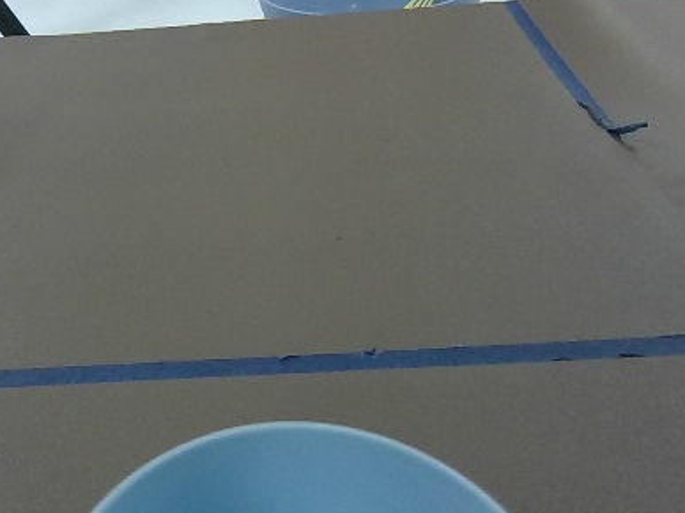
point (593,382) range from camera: 28.4 cm
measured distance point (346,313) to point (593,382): 9.2 cm
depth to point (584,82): 49.5 cm
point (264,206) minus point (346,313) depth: 7.2 cm
